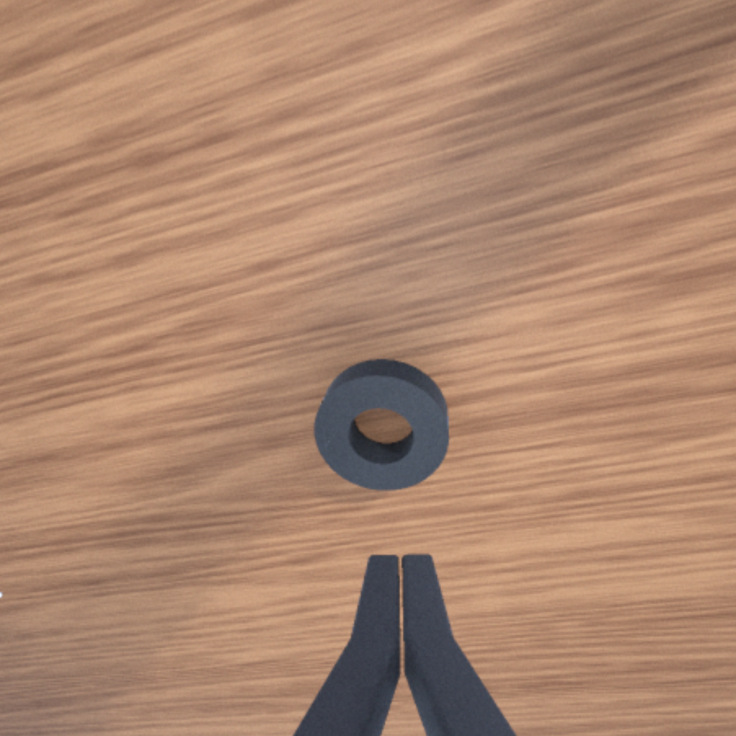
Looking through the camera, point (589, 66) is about 169 millimetres away.
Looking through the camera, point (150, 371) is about 248 millimetres away.
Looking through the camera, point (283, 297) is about 221 millimetres away.
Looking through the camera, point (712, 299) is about 194 millimetres away.
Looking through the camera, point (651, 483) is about 234 millimetres away.
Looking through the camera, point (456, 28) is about 170 millimetres away.
